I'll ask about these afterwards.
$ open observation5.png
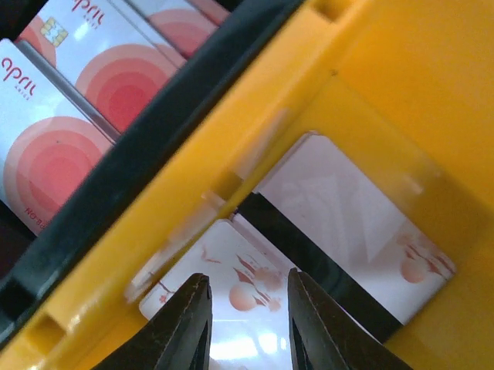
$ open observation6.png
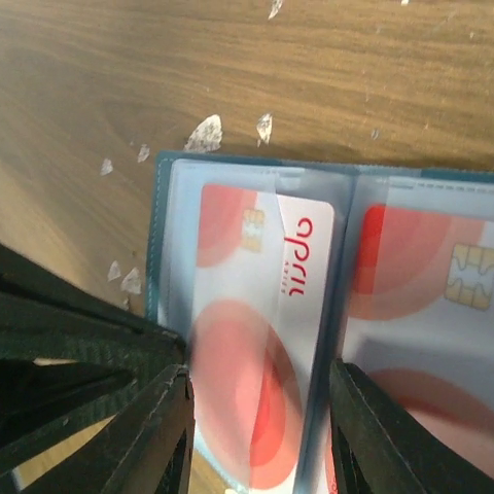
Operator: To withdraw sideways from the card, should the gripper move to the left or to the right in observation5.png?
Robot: Right.
